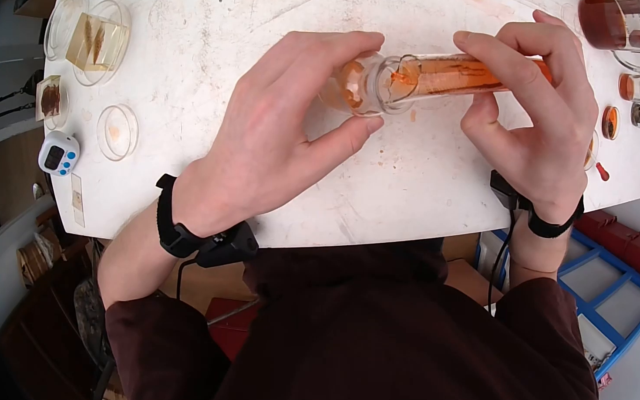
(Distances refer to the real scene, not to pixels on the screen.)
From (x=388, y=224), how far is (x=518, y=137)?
16.8 cm

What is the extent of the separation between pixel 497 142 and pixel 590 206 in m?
0.402

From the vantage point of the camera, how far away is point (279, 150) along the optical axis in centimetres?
16.2

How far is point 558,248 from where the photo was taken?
0.718 ft

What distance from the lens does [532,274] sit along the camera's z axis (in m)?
0.278

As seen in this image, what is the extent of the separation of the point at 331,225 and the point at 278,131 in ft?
0.481

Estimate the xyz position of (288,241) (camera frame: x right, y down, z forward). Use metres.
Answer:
(-0.034, 0.044, 0.284)

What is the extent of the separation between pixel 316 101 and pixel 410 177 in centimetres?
12.1

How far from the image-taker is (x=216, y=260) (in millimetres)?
247

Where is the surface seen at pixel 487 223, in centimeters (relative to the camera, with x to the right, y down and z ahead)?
(20.6, 3.3, 28.5)

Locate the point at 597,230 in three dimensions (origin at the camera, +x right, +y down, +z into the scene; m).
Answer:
(1.335, 0.196, 0.767)

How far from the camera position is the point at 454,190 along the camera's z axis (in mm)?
267

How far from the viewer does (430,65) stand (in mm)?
130

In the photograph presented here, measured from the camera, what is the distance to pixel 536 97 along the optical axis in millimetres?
94

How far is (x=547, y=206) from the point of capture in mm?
155

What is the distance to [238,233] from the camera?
0.238 meters
